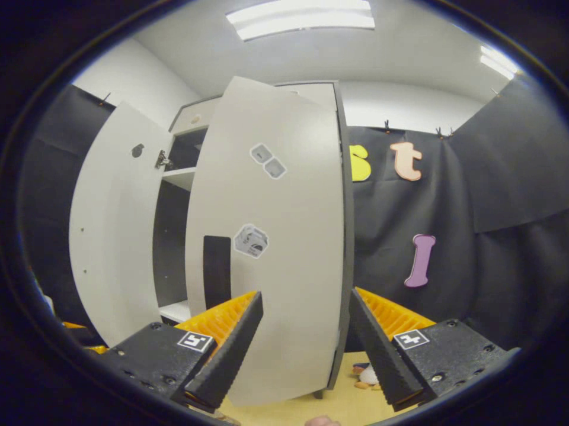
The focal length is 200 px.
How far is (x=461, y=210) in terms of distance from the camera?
0.64 m

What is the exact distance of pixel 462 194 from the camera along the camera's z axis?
640mm

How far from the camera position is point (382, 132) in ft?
2.84

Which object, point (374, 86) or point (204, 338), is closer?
point (204, 338)

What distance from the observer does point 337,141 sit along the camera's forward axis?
35.1 cm

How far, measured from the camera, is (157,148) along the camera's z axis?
42.3 cm

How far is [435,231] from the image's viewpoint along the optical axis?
68.1 cm

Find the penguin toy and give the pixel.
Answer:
[365,376]

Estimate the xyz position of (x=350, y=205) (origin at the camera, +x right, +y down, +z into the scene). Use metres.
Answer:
(0.121, -0.016, 0.332)

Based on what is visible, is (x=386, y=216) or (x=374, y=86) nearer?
(x=386, y=216)

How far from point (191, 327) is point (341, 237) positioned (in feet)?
0.92

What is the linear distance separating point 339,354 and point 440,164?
41.75 inches

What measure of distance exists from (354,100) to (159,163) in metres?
1.54

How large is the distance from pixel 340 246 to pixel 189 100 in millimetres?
2456

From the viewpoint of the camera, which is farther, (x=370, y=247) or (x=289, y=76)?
(x=289, y=76)

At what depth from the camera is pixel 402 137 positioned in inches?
32.51

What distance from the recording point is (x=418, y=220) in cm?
71.7

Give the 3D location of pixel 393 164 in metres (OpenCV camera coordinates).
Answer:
(0.536, -0.279, 0.805)
